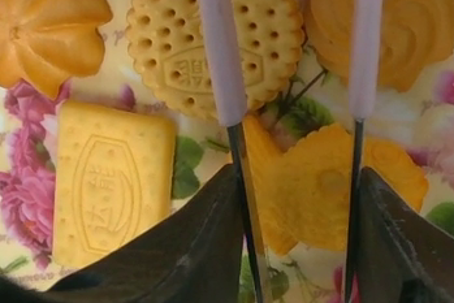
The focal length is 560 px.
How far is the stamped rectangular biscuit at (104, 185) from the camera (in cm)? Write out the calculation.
Physical size ≈ 3.6 cm
Endpoints: (56, 183), (171, 188)
Size in the image = sqrt((171 - 56)^2 + (188 - 183)^2) = 115 px
Depth = focal length * physical size / size in the image = 560 * 3.6 / 115 = 17.5 cm
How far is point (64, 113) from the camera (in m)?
0.165
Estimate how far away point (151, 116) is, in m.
0.164
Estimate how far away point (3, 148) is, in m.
0.179
